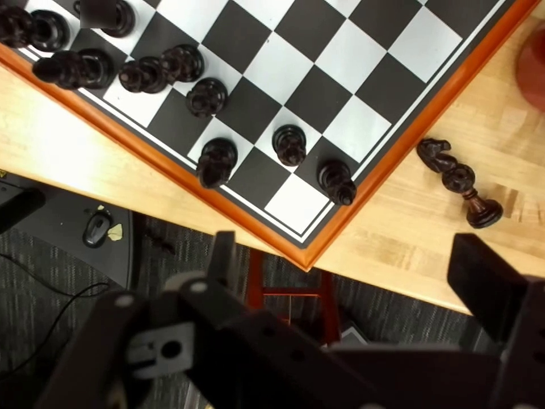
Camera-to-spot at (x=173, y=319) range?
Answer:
11.0 centimetres
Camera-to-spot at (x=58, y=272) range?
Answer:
146.6 centimetres
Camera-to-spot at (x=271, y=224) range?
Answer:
36.9 centimetres
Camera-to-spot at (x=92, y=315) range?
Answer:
10.2 centimetres
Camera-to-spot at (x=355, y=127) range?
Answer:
34.0 centimetres
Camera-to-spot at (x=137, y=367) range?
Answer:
10.7 centimetres
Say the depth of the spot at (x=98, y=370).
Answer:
8.4 centimetres
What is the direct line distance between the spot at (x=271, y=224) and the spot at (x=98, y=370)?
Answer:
28.7 centimetres
